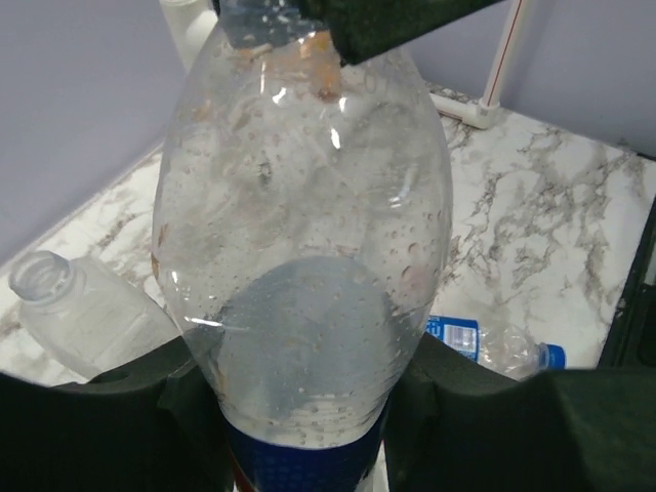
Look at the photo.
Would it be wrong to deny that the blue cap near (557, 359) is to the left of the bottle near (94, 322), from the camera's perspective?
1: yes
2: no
2
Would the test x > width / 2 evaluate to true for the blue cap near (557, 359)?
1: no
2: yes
2
